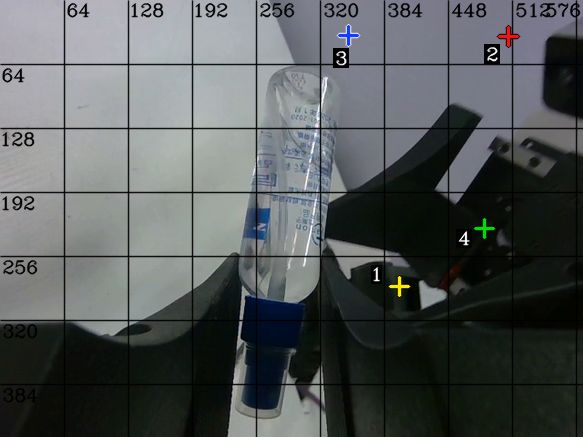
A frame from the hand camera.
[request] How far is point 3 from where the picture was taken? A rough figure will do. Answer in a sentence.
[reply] From the look of it, point 3 is 584 mm from the camera.
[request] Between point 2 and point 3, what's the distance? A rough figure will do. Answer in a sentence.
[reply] Point 3 lies at a distance from point 2 of about 237 mm.
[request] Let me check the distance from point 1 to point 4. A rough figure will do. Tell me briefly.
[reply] From point 1 to point 4 it is 215 mm.
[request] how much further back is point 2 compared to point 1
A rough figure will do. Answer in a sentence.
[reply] The front-to-back separation from point 1 back to point 2 is 104 mm.
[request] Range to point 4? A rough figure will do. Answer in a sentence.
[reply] Relative to the camera, point 4 sits at a depth of 194 mm.
